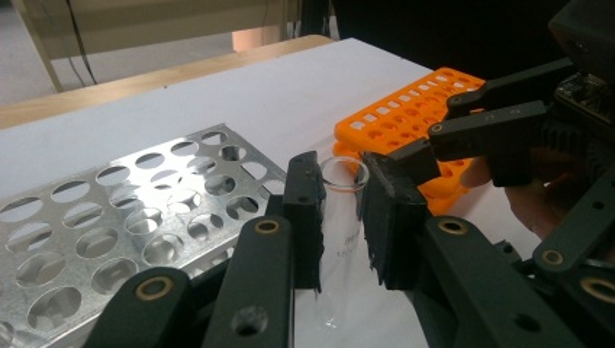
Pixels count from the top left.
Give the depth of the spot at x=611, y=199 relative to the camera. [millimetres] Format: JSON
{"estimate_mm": 98}
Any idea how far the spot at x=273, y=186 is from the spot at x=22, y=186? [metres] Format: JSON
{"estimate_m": 0.245}
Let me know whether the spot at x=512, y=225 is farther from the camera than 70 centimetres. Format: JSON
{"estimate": false}
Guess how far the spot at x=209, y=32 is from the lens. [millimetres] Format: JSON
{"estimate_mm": 1514}
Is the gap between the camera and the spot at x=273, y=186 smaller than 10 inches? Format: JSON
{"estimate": true}
